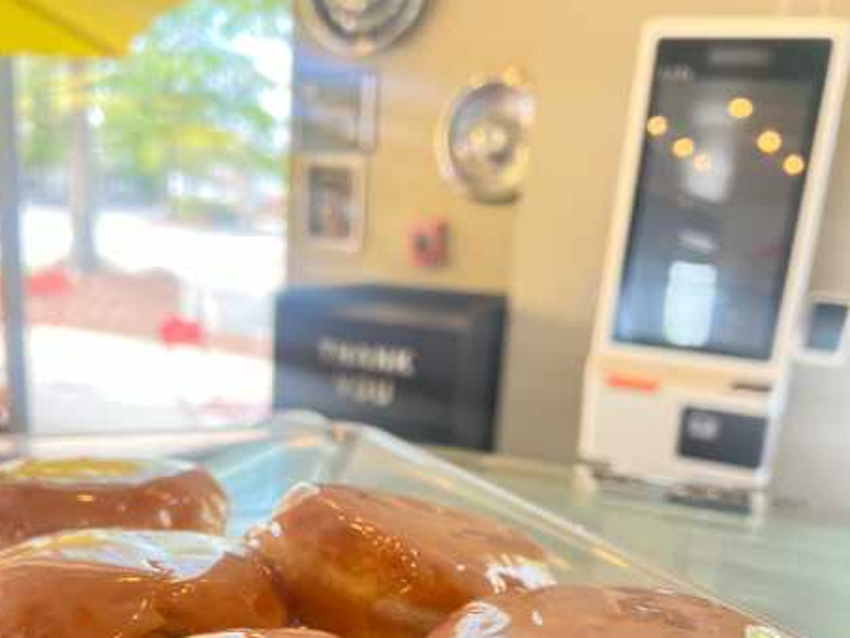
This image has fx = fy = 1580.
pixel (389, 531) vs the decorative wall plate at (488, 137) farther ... the decorative wall plate at (488, 137)
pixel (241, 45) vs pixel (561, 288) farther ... pixel (241, 45)
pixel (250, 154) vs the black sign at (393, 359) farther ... pixel (250, 154)
